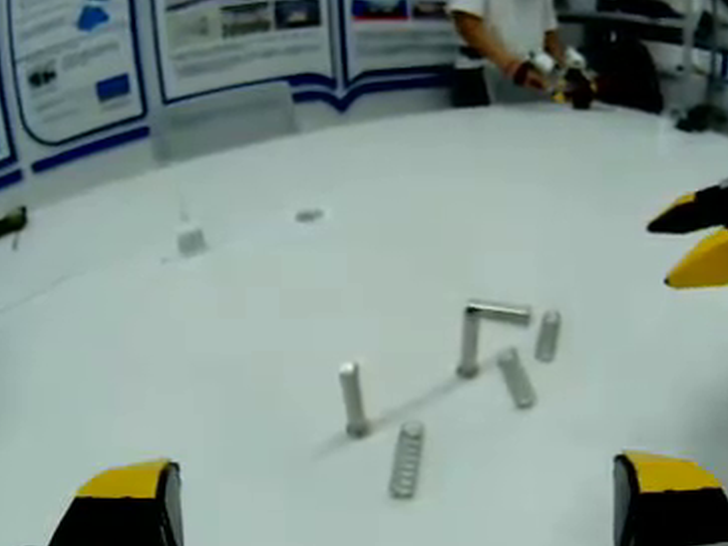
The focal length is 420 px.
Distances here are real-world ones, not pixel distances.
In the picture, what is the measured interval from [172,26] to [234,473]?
2164mm

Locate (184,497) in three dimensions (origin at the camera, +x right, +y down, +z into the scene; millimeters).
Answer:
(-118, 145, 229)

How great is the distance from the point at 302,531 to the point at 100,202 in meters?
0.85

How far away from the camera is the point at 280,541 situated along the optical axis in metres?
0.20

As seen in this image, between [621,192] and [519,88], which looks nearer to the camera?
[621,192]

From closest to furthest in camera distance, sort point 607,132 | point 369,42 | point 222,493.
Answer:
point 222,493 < point 607,132 < point 369,42

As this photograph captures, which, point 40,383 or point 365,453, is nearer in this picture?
point 365,453

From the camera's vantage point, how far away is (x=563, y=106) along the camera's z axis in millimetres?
1445

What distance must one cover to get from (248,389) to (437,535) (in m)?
0.18

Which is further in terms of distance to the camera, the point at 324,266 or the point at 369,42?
the point at 369,42

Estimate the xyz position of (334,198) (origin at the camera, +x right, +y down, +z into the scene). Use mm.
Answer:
(-47, -117, 654)

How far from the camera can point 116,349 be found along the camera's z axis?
1.194 feet

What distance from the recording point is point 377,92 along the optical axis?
2.43 metres

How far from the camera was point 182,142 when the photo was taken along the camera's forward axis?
104.9 cm

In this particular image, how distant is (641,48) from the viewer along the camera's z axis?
1.79 metres

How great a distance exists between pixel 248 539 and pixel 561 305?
0.33 meters

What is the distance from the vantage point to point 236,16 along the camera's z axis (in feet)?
5.99

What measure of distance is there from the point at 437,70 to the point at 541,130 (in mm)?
1791

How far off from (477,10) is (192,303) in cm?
144.3

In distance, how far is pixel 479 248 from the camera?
48.0 cm

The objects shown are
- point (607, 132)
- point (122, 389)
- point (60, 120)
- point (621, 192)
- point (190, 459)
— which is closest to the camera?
point (190, 459)

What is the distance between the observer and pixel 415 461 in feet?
0.80

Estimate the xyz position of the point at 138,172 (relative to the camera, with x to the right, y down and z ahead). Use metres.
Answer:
(-1.197, -0.522, 1.965)
